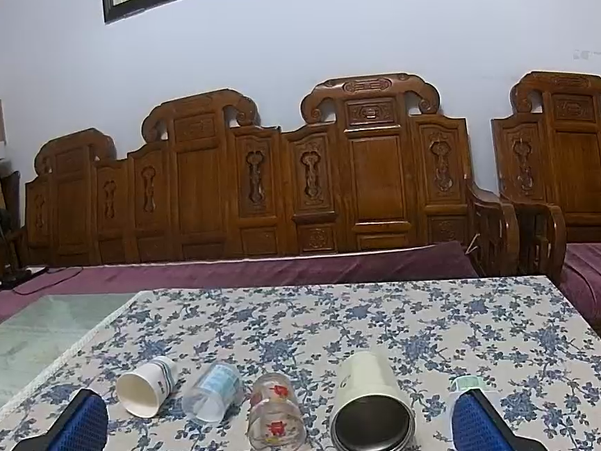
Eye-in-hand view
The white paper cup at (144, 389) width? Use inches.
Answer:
2.5 inches.
